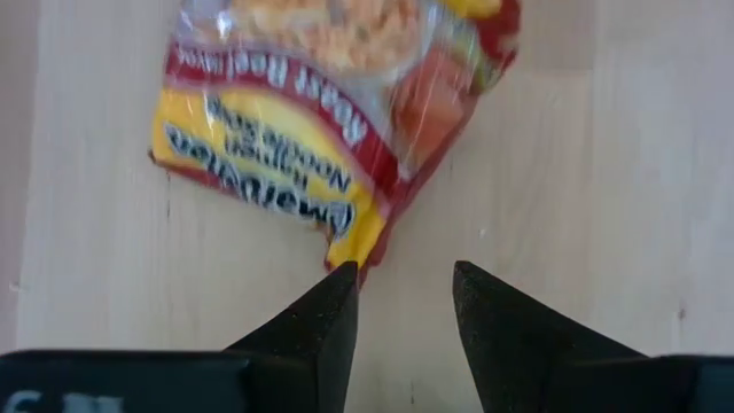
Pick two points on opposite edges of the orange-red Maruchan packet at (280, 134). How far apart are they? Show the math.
True size ≈ 12.9 cm
Endpoints: (153, 134), (458, 134)
Apparent size = 458 - 153 = 305 px
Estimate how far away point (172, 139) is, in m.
0.159
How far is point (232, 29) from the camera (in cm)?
13.7
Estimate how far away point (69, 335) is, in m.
0.186
